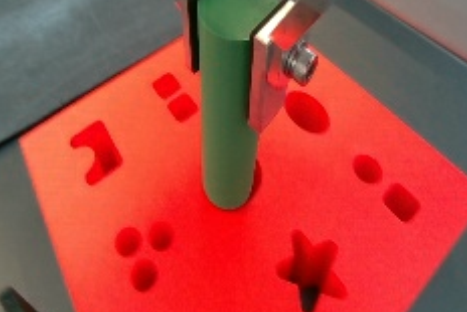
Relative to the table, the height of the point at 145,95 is 48mm.
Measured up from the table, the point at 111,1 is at 43mm.
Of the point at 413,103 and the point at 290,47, the point at 290,47 is higher.
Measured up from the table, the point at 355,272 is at 49mm.
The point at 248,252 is 48mm above the table.
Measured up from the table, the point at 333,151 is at 49mm.
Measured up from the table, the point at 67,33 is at 37mm.
